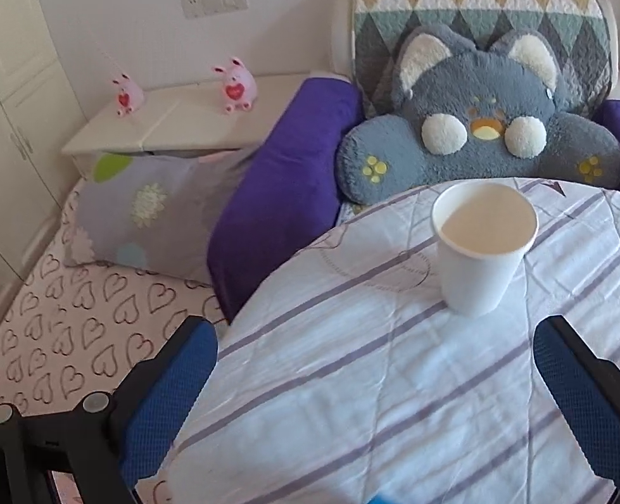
Q: Find the depth of point (382, 365). (in m)
A: 0.284
Q: quick q: point (274, 189) under 0.3 m from the cam?
A: no
Q: camera to point (195, 12) longer than camera to point (579, 63)?
A: yes
Q: Pick the nearer of point (94, 100) and point (225, 431).
A: point (225, 431)
Q: Let me check the distance from point (274, 189) to point (225, 431). (in m)
A: 0.471
